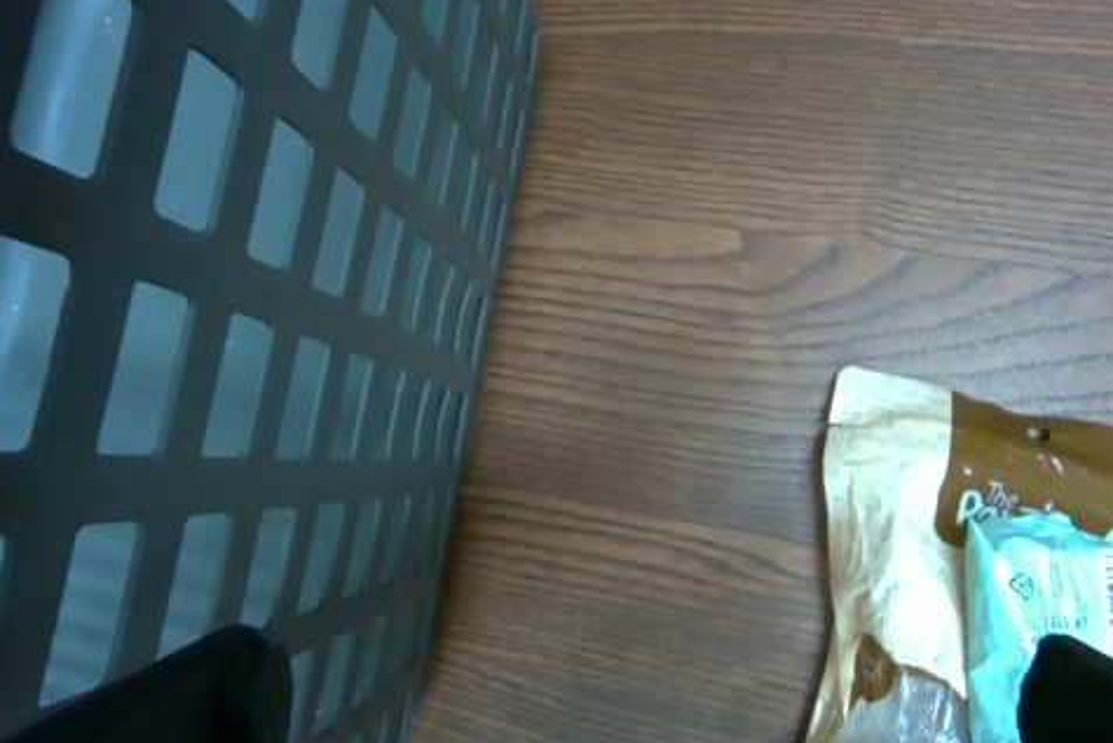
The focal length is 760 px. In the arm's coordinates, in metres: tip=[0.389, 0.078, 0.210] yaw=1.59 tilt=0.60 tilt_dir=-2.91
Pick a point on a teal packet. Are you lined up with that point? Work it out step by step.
Teal packet: pixel (1062, 580)
Spot straight below the gripper: (712, 553)
Error right in the picture ≈ 0.116 m
Error up in the picture ≈ -0.004 m
Picture right, in the arm's axes = (cos(yaw), sin(yaw)) = (cos(1.59), sin(1.59)) = (-0.019, 1.000)
Picture up, in the arm's axes = (-sin(yaw), cos(yaw)) = (-1.000, -0.019)
Move = error right × picture right + error up × picture up = 0.116 × (-0.019, 1.000) + (-0.004) × (-1.000, -0.019) = (0.002, 0.116) m
Target = tip + move = (0.389, 0.078) + (0.002, 0.116) = (0.391, 0.194) m
Distance to move = √(0.002² + 0.116²) = 0.116 m
Lined up (within 0.02 m)? 0.116 ≥ 0.02, so no
